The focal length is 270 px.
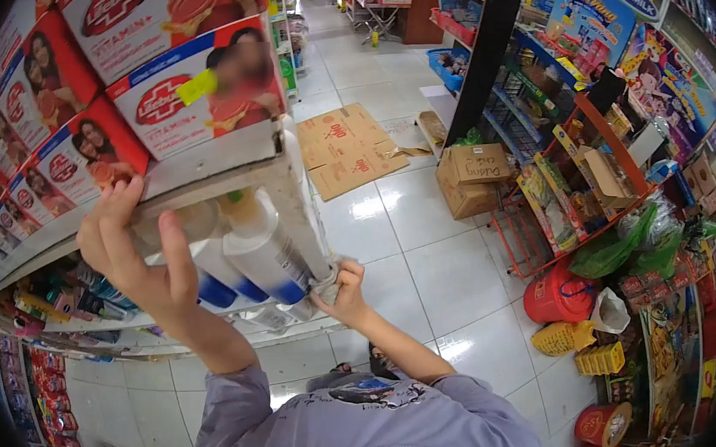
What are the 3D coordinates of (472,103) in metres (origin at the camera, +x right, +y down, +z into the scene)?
(0.593, -0.617, 1.173)

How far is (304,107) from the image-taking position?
1.929m

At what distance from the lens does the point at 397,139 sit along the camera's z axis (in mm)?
1741

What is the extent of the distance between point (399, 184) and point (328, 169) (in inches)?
17.92

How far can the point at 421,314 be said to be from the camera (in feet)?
4.107

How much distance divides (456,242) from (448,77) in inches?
35.70

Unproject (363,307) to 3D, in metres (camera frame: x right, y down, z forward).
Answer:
(0.009, 0.126, 0.387)

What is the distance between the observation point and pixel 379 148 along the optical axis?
1.703 metres

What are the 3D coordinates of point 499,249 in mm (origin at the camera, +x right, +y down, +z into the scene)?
(819, 154, 1377)

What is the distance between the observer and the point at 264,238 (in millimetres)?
234

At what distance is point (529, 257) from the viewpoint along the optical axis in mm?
1322

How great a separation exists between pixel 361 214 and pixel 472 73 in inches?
38.37

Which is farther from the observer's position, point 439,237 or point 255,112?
point 439,237

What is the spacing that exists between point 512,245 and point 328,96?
5.755ft

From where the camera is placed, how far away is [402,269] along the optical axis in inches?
53.82

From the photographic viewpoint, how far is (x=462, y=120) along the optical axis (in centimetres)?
126.6

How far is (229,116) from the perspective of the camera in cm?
12.2

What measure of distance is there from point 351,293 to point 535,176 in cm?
114.9

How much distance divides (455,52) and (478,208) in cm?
97.3
